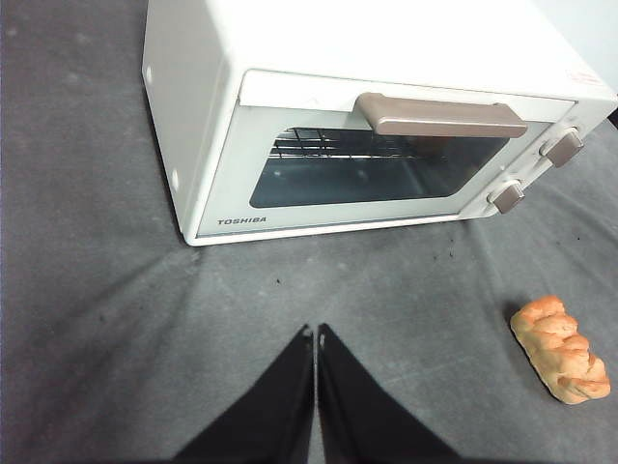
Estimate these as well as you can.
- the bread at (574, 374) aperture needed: 5.5 centimetres
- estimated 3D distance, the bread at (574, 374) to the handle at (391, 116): 31.2 centimetres
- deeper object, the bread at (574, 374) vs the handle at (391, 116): the bread
